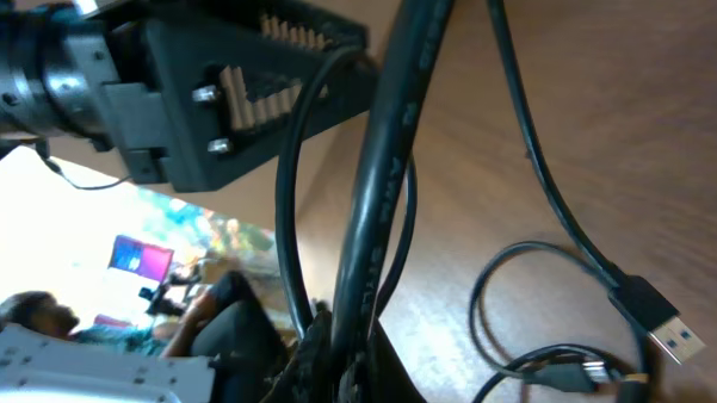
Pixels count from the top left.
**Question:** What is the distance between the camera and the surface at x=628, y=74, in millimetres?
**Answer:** Around 292 millimetres.

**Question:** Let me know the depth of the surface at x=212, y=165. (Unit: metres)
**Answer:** Around 0.143 metres.

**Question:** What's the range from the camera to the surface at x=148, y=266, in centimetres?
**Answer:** Around 241.6 centimetres.

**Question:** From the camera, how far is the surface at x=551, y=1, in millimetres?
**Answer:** Around 395 millimetres.

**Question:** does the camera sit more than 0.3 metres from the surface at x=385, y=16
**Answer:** Yes.

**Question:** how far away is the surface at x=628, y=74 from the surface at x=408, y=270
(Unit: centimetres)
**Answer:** Around 28.2 centimetres.

